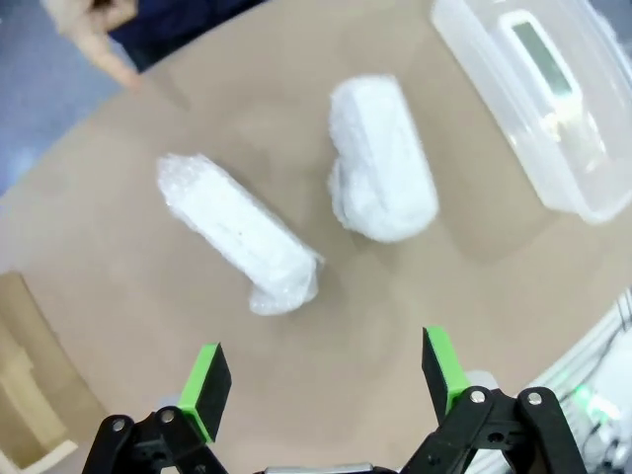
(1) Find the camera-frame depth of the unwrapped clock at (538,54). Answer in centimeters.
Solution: About 34.3 centimeters
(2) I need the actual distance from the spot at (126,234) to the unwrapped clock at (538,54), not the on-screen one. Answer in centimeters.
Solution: About 54.9 centimeters
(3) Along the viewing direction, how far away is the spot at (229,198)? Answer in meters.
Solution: About 0.309 meters
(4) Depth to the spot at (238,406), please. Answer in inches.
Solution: About 15.3 inches
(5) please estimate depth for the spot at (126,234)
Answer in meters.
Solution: About 0.382 meters
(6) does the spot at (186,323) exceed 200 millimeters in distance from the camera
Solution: Yep
